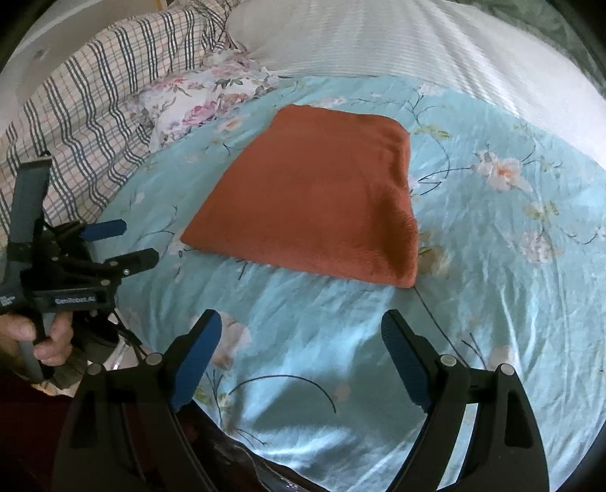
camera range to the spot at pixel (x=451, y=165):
27.4 cm
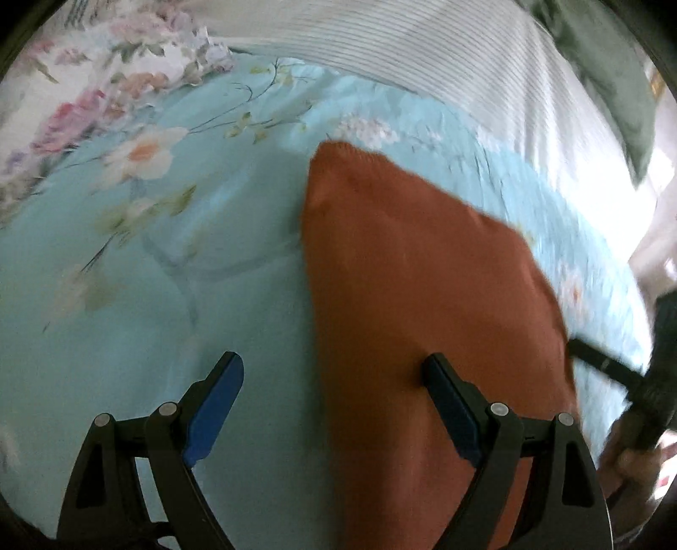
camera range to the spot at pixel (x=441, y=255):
15.9 cm
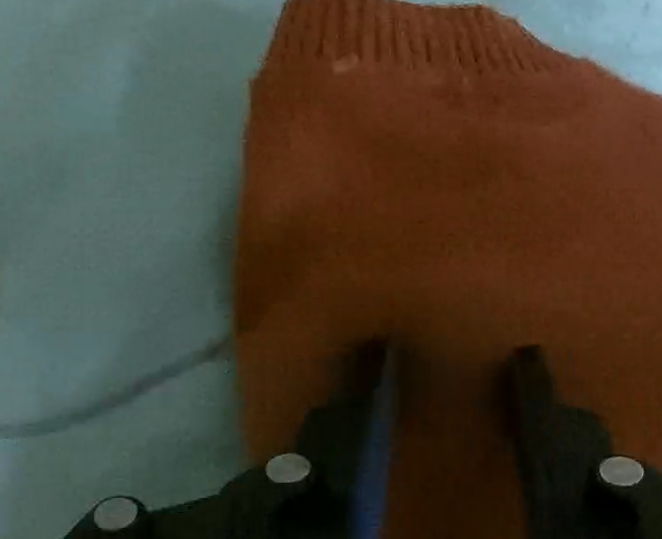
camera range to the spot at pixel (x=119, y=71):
14.9 cm
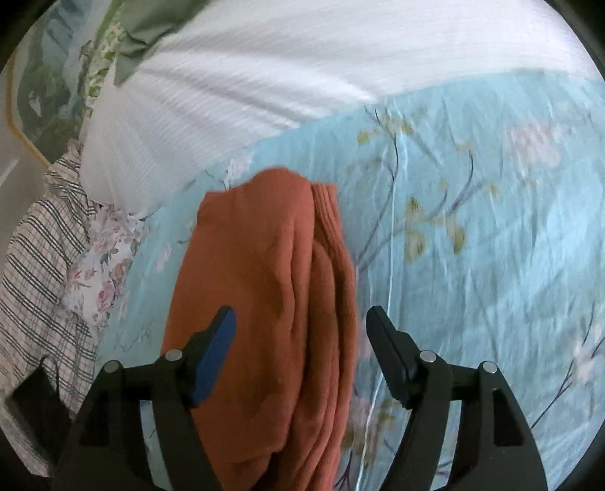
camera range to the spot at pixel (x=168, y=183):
46.2 cm
